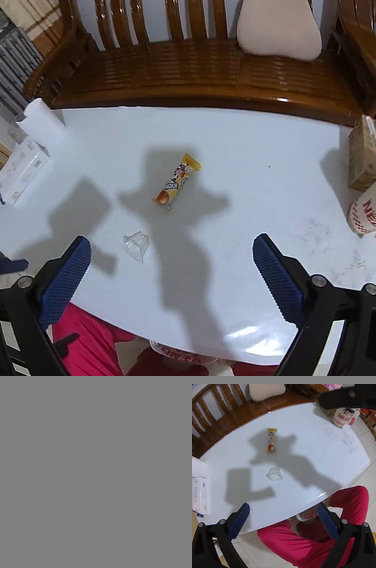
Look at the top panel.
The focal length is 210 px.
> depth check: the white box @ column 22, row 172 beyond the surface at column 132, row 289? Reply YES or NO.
YES
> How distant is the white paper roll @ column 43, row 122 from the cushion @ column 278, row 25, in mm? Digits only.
1011
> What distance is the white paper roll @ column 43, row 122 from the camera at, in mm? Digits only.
449
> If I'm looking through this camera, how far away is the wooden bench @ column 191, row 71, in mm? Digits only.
870
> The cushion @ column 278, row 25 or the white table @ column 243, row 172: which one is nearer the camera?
white table
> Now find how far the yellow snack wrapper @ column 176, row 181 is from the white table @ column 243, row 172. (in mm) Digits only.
126
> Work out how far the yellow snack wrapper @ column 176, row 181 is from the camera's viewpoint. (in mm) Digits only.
378
